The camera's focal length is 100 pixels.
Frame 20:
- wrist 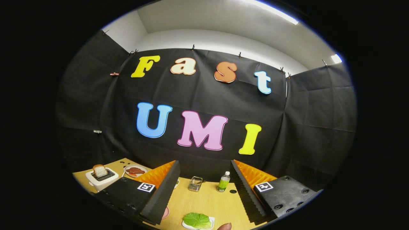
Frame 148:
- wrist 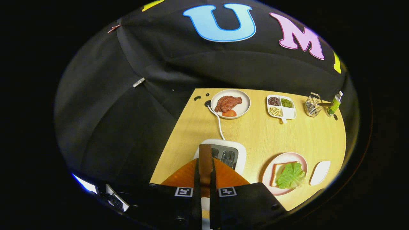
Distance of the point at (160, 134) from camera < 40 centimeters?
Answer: no
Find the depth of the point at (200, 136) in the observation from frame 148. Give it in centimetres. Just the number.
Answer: 46.6
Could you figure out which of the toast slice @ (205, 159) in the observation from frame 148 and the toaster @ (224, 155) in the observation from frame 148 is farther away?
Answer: toaster
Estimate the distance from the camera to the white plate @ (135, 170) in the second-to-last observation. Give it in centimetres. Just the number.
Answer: 56.8
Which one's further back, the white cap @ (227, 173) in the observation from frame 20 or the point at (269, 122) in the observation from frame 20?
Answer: point at (269, 122) in the observation from frame 20
